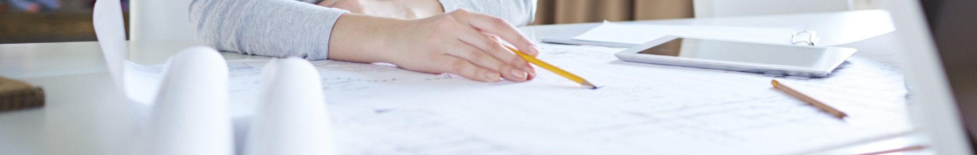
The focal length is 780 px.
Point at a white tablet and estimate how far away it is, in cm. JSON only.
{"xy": [740, 55], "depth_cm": 68.6}
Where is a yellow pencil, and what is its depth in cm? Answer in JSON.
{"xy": [552, 68], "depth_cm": 58.4}
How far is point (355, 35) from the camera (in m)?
0.704
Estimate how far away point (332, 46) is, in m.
0.721
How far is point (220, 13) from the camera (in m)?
0.780
